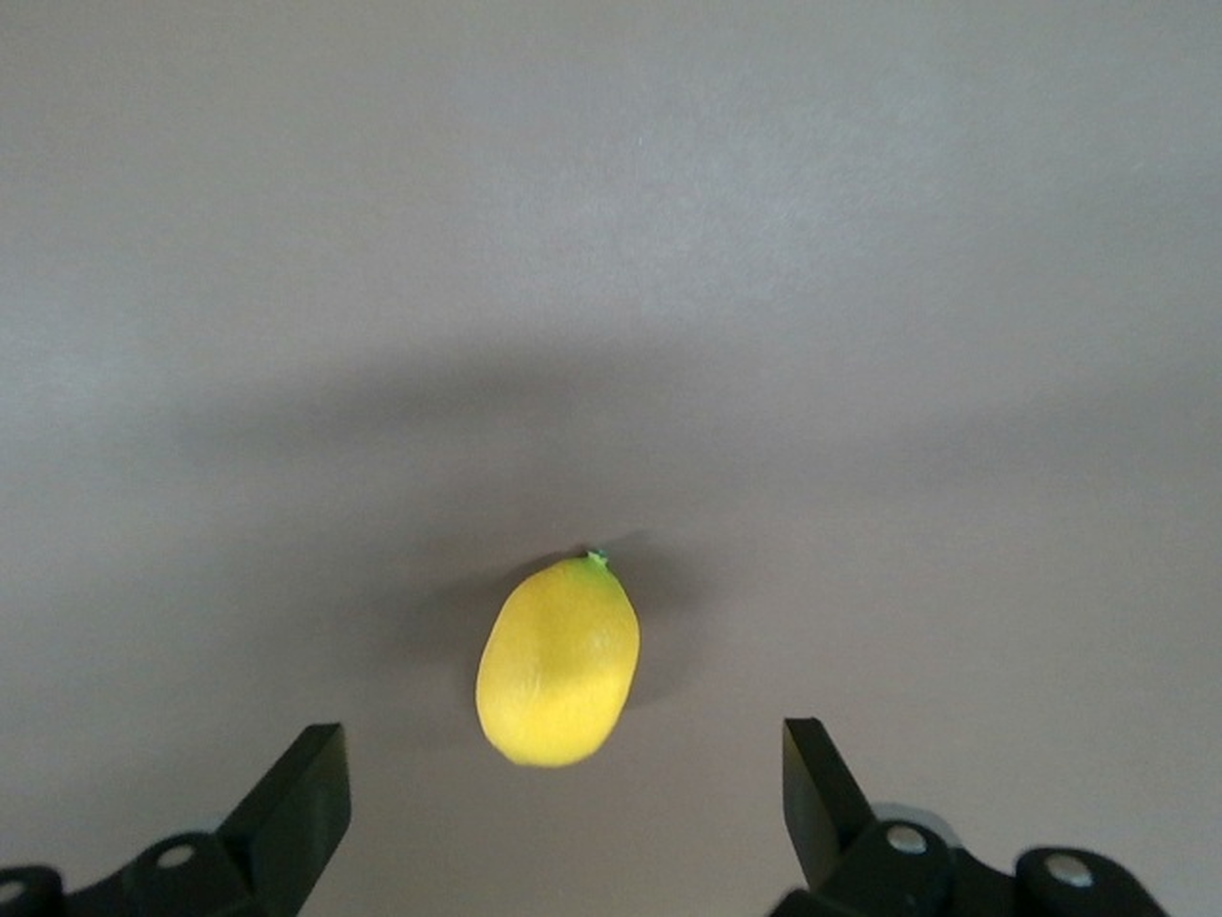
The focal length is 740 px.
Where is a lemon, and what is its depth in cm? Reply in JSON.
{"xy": [558, 667], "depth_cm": 28.7}
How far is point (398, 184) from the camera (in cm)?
29.3
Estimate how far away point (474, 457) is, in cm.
31.9
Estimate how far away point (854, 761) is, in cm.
35.5
